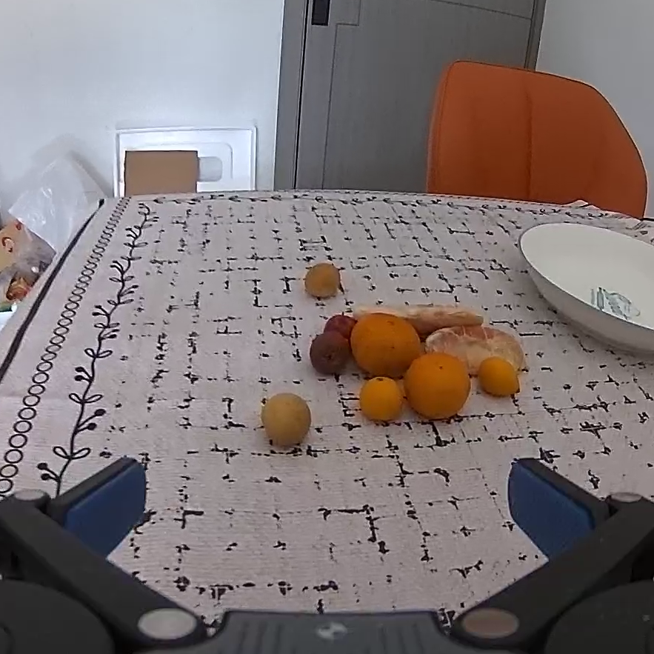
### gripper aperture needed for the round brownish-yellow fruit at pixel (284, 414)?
The span of the round brownish-yellow fruit at pixel (284, 414) from edge to edge is 2.5 cm.

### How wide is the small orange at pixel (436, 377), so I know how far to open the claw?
For the small orange at pixel (436, 377), the width is 3.7 cm.

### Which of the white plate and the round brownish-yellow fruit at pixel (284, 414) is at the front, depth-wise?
Comparing the white plate with the round brownish-yellow fruit at pixel (284, 414), the nearer to the camera is the round brownish-yellow fruit.

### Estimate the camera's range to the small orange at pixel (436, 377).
In this image, the depth of the small orange at pixel (436, 377) is roughly 30.3 cm.

